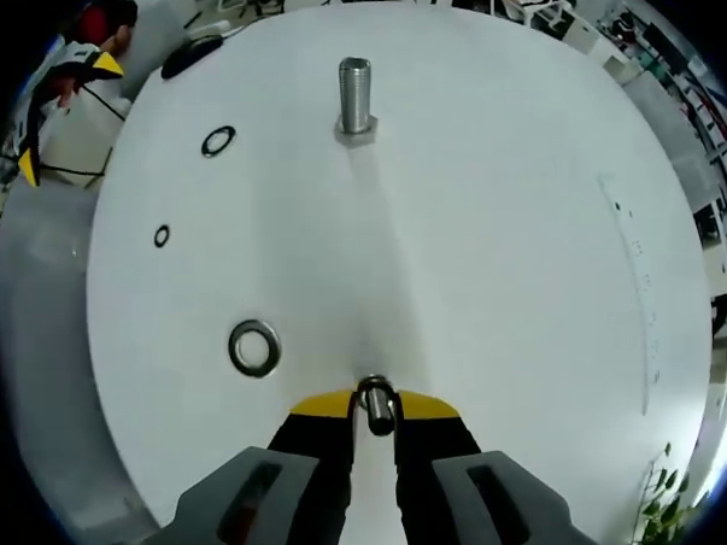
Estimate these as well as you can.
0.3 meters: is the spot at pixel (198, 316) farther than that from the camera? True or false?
false
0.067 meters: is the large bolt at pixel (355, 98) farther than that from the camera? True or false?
true
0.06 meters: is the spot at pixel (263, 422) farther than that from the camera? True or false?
true
